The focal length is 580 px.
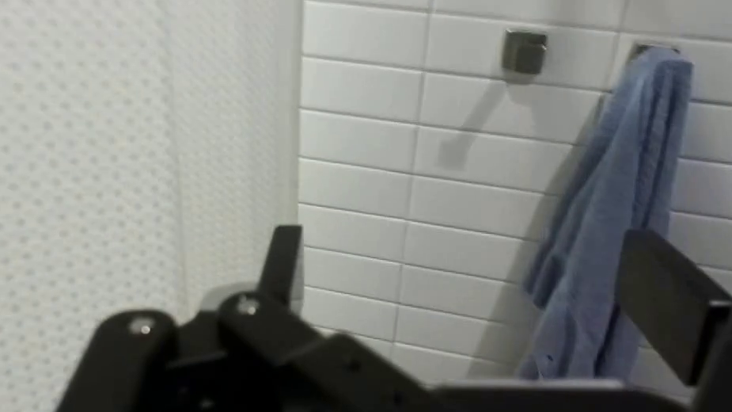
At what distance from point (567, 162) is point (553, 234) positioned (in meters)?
0.118

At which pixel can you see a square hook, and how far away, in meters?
(524, 51), 0.829 meters

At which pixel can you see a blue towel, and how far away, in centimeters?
(608,214), 79.4 centimeters

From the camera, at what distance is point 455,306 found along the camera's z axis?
3.466 feet

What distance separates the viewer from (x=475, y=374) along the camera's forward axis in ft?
3.616

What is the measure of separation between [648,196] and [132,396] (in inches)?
31.95

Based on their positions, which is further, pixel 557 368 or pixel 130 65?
pixel 557 368

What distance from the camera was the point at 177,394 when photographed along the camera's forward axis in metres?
0.110

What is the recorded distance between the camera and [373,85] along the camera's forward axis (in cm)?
90.8

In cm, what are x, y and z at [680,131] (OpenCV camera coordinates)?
(41.3, -9.9, 76.7)

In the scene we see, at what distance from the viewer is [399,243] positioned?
40.29 inches

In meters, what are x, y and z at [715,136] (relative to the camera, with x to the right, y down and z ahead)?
(0.492, -0.098, 0.824)

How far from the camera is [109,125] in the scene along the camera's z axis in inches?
10.84

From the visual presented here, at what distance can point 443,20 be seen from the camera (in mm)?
846

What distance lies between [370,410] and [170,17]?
262 millimetres

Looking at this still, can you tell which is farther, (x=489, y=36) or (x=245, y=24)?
(x=489, y=36)

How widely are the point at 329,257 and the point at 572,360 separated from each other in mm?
440

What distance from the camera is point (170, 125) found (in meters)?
0.306

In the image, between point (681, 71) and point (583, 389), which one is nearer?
point (583, 389)
